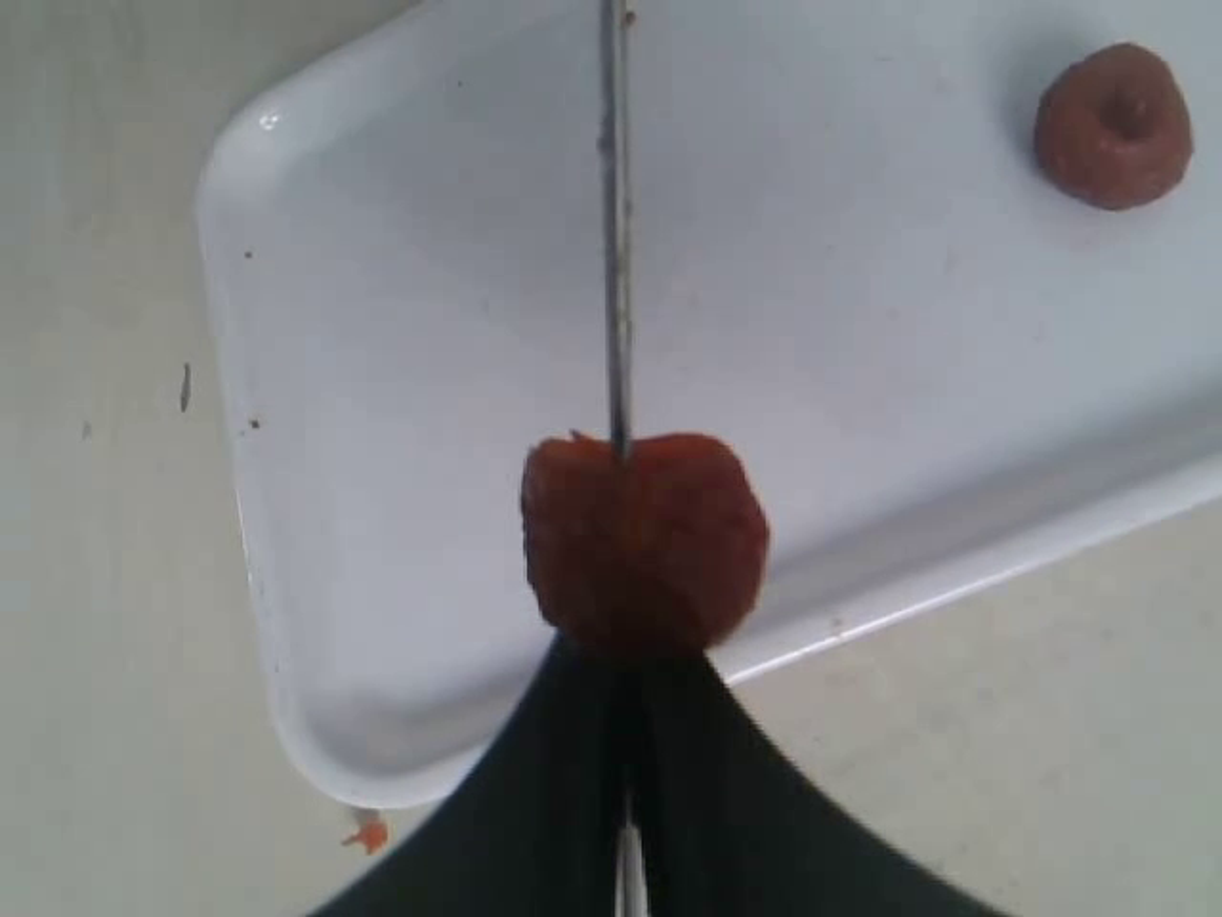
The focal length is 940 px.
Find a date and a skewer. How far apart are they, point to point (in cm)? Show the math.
Date: at (1112, 125), depth ≈ 17.3 cm
Skewer: at (615, 230), depth ≈ 22.0 cm
Difference across the image ≈ 9.0 cm
Depth difference = 22.0 - 17.3 = 4.7 cm
Distance = √(difference across the image² + depth difference²) = √(9.0² + 4.7²) = 10.2 cm
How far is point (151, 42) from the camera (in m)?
0.31
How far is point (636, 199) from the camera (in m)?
0.22
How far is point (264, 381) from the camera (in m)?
0.24
